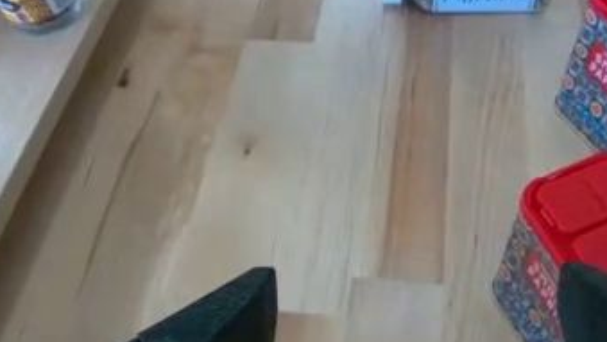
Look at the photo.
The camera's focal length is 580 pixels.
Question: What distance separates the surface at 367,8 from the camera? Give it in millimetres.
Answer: The camera is 389 mm from the surface at 367,8.

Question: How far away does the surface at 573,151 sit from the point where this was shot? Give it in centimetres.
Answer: It's roughly 30.4 cm from the lens.

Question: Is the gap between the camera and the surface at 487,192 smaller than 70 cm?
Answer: yep

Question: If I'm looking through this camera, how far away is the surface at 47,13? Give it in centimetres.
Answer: Looks like 33.0 cm.

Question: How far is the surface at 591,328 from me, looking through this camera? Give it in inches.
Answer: Estimated at 3.5 in.

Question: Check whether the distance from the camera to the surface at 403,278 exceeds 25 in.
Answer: nope

